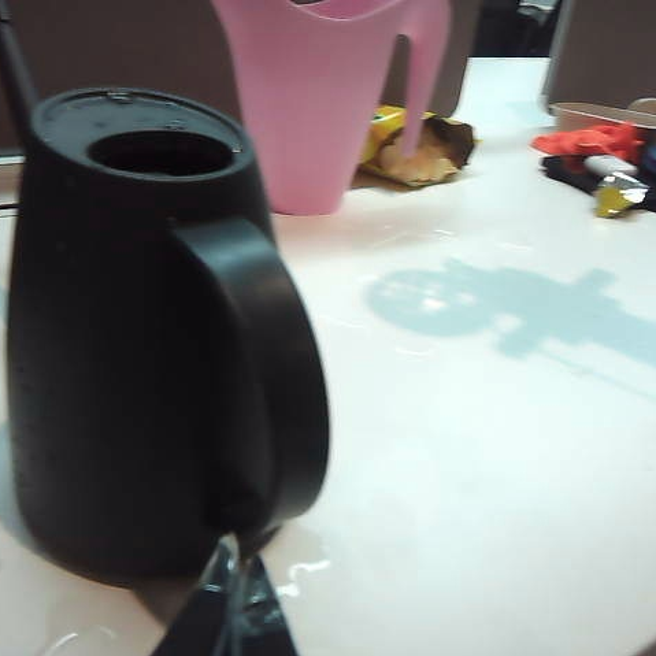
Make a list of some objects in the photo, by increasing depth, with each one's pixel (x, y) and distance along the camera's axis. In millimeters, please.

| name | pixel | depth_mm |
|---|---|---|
| pink plastic pitcher | [310, 78] | 555 |
| yellow foil wrapper | [618, 192] | 703 |
| yellow foil wrapper | [445, 147] | 803 |
| red cloth | [622, 141] | 894 |

